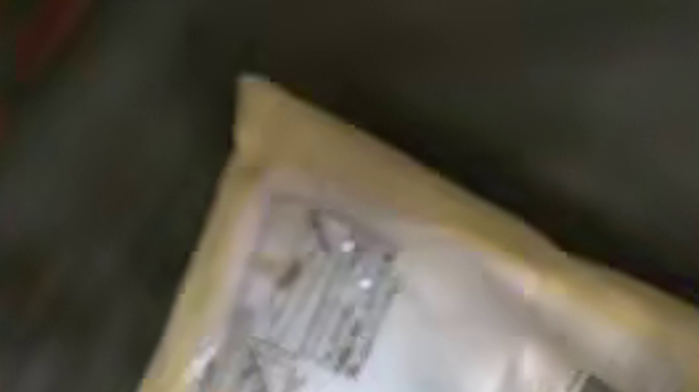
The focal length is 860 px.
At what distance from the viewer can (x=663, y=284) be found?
0.687 feet

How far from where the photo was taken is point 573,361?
17.9cm

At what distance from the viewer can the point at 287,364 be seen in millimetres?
173

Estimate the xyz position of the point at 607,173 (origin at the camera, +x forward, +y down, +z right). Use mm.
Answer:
(214, -5, 64)

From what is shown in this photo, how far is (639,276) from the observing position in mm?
210

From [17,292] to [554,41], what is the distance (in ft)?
0.490

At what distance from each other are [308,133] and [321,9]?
0.158 ft

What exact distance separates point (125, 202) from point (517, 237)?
10.0 cm

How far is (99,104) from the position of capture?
222 millimetres

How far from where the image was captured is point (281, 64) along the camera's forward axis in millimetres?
223

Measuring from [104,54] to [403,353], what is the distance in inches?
4.29

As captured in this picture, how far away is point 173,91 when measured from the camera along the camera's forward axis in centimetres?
22.3

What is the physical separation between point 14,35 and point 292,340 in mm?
93

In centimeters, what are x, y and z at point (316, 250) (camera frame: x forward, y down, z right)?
(17.9, 1.2, -0.7)

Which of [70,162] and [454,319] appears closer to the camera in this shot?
[454,319]

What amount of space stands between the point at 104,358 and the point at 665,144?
0.492 feet

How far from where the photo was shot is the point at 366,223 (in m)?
0.181

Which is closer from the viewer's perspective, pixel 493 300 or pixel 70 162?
pixel 493 300

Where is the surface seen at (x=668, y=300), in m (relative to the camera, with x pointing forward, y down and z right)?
(0.189, 0.023, 0.071)

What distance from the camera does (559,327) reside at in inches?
7.10
